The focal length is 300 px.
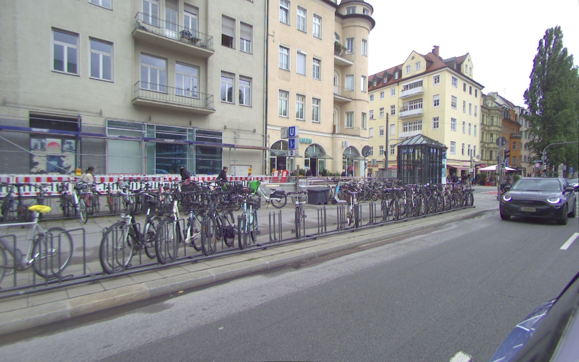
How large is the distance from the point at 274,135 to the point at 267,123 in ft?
3.92

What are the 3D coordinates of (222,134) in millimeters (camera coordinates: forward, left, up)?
(21592, 4552, 3008)

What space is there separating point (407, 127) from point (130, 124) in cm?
4682

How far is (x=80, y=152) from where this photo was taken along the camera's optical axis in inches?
643

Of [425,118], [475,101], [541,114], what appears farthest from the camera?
[541,114]

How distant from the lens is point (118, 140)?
59.5 feet

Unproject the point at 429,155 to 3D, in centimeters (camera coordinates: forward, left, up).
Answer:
(2080, -1003, 147)

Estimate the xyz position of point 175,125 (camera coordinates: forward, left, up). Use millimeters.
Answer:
(19609, 7202, 3294)

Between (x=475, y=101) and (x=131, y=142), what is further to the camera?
(x=475, y=101)

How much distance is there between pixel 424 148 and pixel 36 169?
22.7 metres

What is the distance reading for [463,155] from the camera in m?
51.0

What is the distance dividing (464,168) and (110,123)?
4817 cm

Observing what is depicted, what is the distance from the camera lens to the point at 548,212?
9.54 meters

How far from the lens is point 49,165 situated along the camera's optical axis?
50.8 ft

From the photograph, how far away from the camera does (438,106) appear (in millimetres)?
47635

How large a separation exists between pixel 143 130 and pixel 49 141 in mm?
4635

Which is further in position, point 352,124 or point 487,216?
point 352,124

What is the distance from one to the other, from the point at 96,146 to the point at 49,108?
2678 mm

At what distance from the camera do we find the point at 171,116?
19.5 m

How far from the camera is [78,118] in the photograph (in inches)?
619

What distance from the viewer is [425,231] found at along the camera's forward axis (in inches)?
322

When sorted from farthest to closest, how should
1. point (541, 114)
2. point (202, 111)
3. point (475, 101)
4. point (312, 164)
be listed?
point (541, 114) → point (475, 101) → point (312, 164) → point (202, 111)
